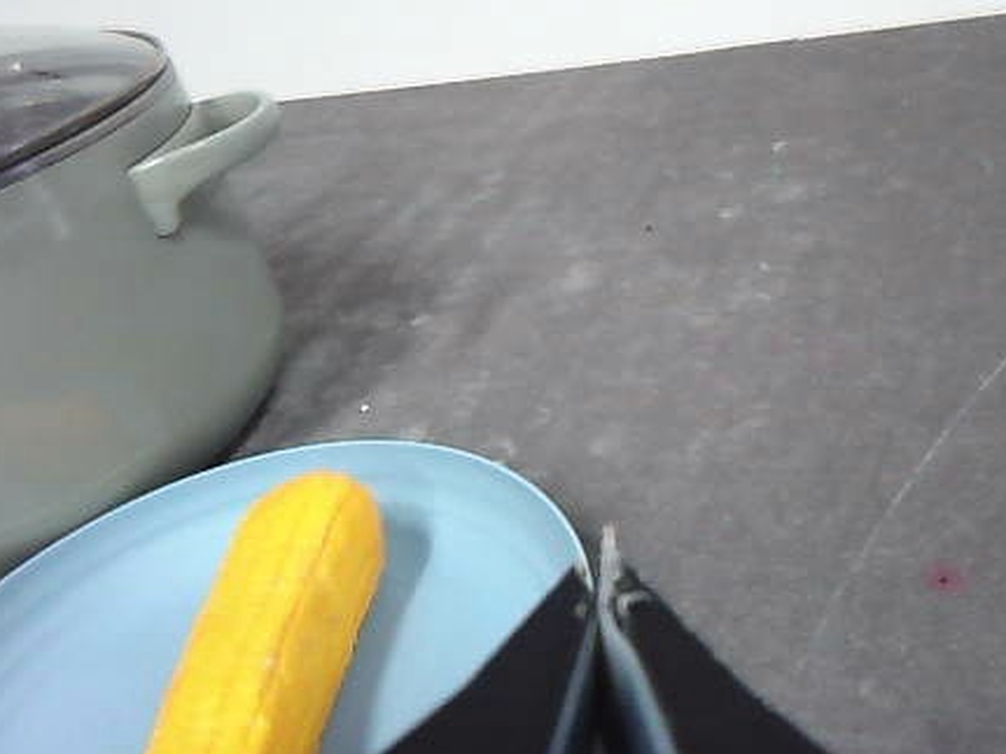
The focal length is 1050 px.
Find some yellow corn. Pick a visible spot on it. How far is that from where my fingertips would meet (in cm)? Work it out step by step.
Where the fingertips would meet: at (601, 589), depth: about 13.4 cm
Yellow corn: at (269, 647), depth: about 26.1 cm
Ahead = object depth - fingertip depth = 26.1 - 13.4 = 12.7 cm
Right of the fingertips: about -8.2 cm
Down from the fingertips: about 3.9 cm
Distance = sqrt(ahead^2 + right^2 + down^2) = sqrt(12.7^2 + (-8.2)^2 + 3.9^2) = 15.6 cm
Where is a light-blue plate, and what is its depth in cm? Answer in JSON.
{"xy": [26, 706], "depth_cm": 30.9}
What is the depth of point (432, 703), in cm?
28.1
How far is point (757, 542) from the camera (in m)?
0.317
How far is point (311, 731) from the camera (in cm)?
26.3
